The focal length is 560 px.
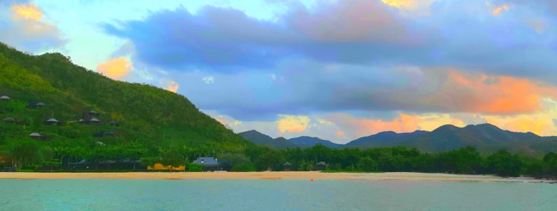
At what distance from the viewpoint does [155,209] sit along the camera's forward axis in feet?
195

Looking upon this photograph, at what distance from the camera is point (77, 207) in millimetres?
61574

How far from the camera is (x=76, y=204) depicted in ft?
210

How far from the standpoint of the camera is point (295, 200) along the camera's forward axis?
243ft
